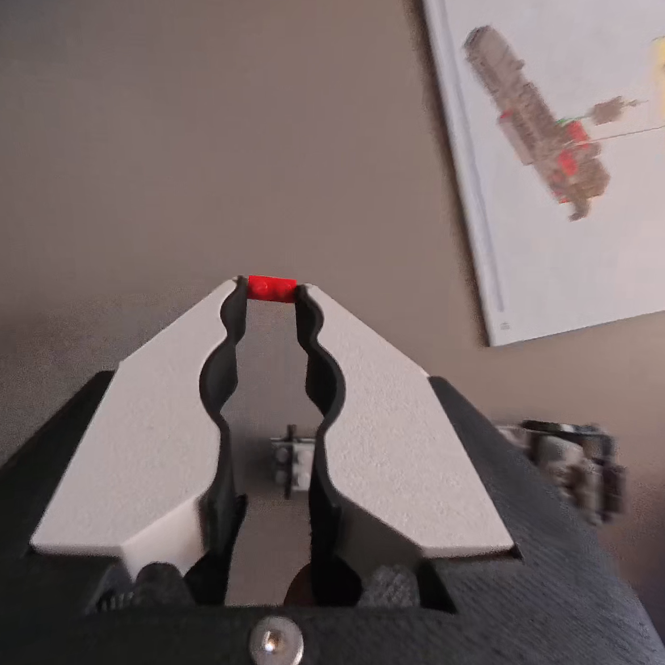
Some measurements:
Prompt: Which is more close to camera, the surface at (x=330, y=446) or the surface at (x=300, y=271)?
Options: the surface at (x=330, y=446) | the surface at (x=300, y=271)
Response: the surface at (x=330, y=446)

Prompt: I'd like the distance from the camera to the surface at (x=214, y=318).
Options: 2.0in | 4.4in
Response: 4.4in

Prompt: How far away from the viewer does the surface at (x=492, y=196) sit?
Options: 7.8in | 3.6in | 1.7in | 0.8in
Response: 7.8in

Prompt: which is nearer, the surface at (x=139, y=407) or the surface at (x=265, y=245)
Options: the surface at (x=139, y=407) | the surface at (x=265, y=245)
Response: the surface at (x=139, y=407)

